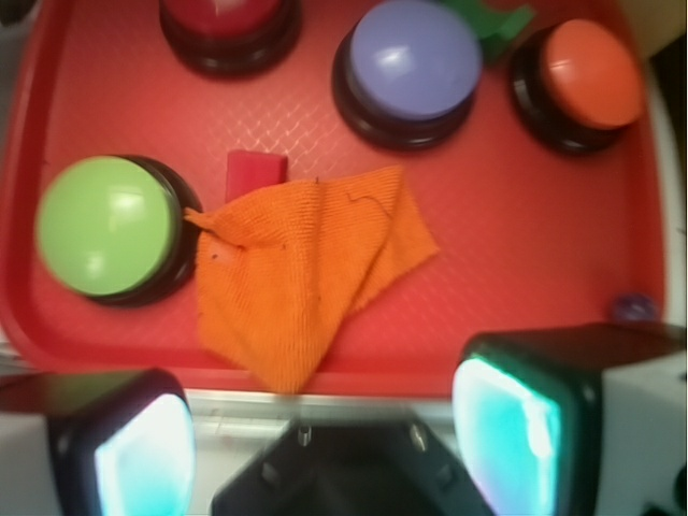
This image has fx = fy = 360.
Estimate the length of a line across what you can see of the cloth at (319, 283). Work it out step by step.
Real size ≈ 13.2 cm
Endpoints: (198, 301), (416, 269)
Size in pixels = √((416 − 198)² + (301 − 269)²) = 220 px
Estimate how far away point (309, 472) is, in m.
0.18
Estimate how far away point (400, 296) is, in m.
0.22
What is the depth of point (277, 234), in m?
0.20
